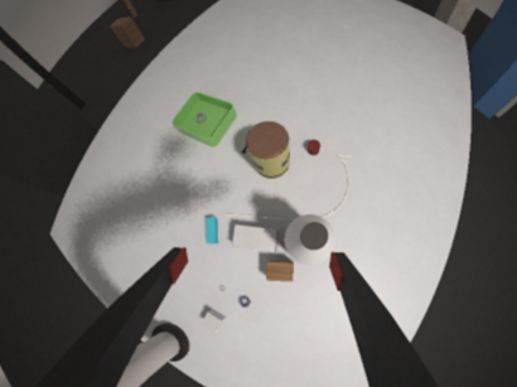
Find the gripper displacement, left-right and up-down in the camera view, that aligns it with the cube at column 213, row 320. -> left: 105 mm; down: 263 mm
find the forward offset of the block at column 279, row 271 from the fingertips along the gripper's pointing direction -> 215 mm
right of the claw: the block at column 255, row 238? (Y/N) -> N
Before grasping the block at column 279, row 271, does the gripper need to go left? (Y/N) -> N
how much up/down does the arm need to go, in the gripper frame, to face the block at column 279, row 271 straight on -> down: 161 mm
